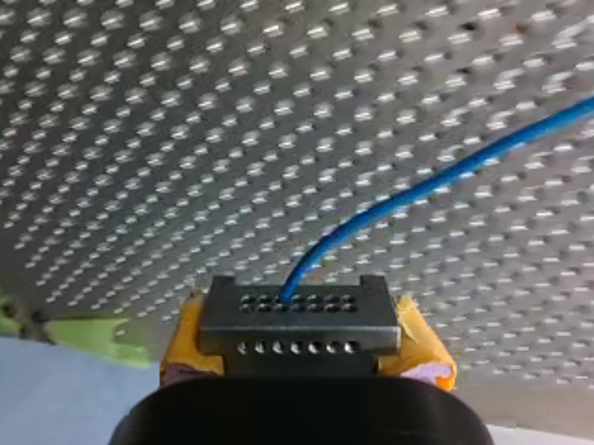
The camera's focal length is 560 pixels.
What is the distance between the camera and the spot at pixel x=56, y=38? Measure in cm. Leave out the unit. 28
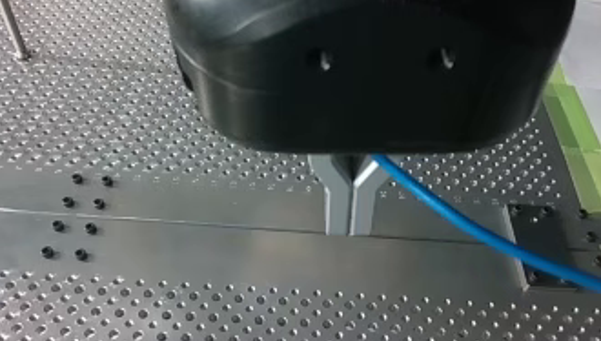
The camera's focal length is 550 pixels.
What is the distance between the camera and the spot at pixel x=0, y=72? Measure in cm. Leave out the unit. 68
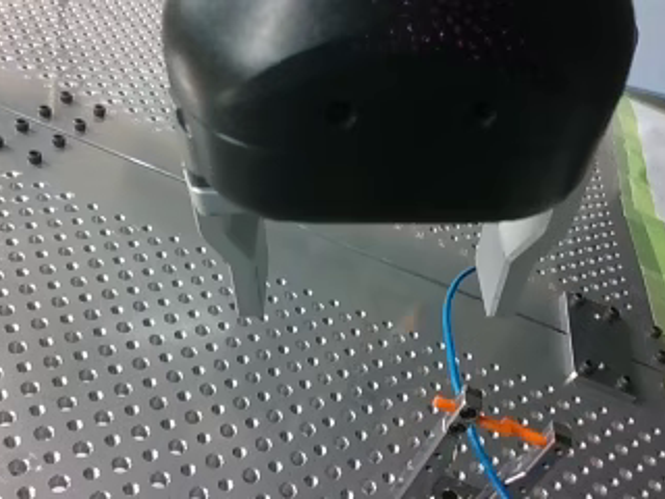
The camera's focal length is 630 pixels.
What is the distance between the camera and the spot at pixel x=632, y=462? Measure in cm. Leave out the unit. 41
